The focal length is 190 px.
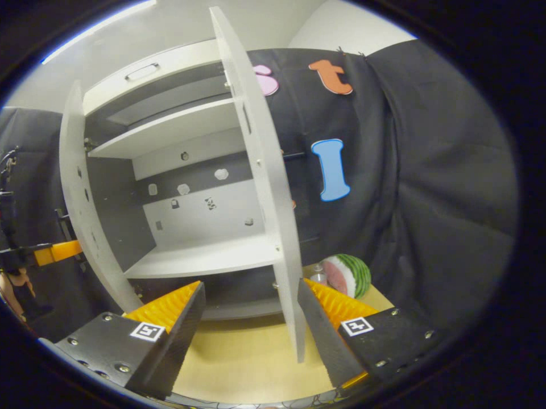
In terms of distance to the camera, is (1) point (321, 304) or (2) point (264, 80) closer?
(1) point (321, 304)

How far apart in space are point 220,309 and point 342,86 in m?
1.058

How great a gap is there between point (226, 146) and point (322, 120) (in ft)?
1.297

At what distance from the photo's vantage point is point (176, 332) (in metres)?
0.062

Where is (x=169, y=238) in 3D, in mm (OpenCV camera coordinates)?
(-379, 145, 585)

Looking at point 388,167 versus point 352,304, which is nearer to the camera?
point 352,304

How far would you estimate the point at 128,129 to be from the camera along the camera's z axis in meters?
0.474

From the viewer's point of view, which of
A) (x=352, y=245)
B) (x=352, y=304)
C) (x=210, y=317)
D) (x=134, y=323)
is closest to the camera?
(x=134, y=323)

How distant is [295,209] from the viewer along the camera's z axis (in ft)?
2.337

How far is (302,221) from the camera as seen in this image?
72.5 cm

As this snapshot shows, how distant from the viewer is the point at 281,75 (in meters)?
0.594

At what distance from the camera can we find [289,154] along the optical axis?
2.173 feet

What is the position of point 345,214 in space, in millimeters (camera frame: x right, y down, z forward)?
(308, 45, 725)

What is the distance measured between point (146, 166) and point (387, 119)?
39.75 inches

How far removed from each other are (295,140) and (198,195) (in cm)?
42.6

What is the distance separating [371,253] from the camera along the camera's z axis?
0.790 m

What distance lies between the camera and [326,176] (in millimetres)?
688
